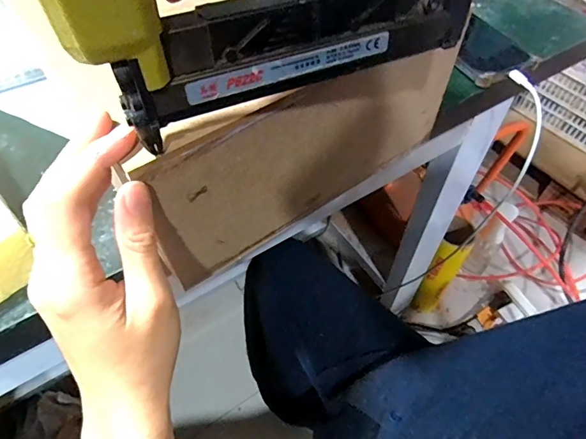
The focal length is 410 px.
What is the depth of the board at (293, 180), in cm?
28.7
